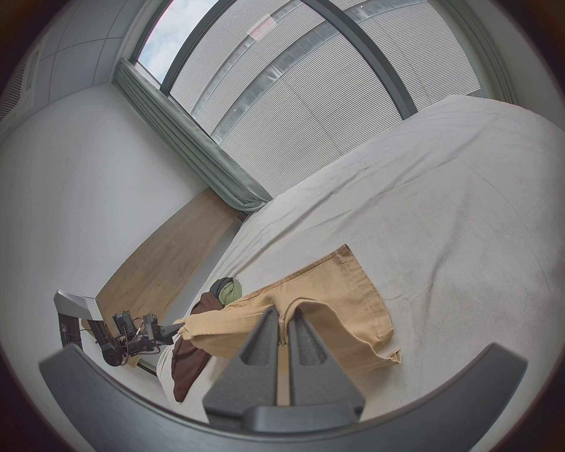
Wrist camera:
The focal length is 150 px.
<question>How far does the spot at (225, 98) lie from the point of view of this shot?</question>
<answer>37.8 in</answer>
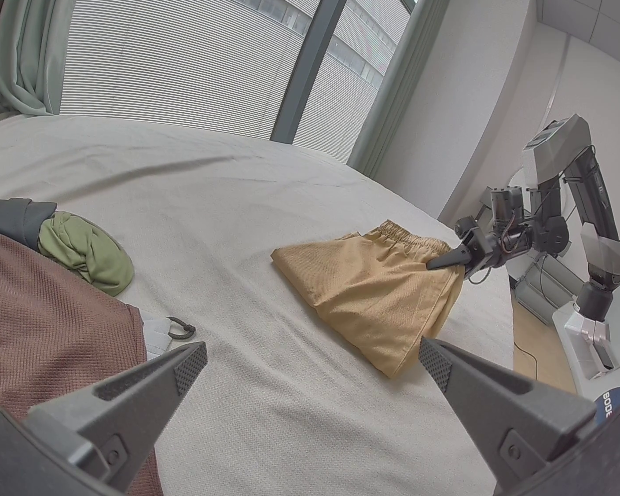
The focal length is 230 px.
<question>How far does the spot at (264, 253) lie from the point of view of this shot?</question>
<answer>14.4 in</answer>
